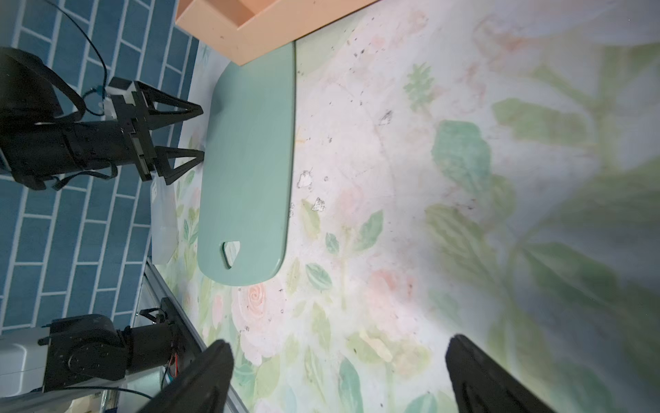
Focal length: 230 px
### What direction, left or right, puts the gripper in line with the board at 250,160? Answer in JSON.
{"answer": "left"}

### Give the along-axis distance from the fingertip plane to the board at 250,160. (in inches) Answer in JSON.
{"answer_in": 9.6}

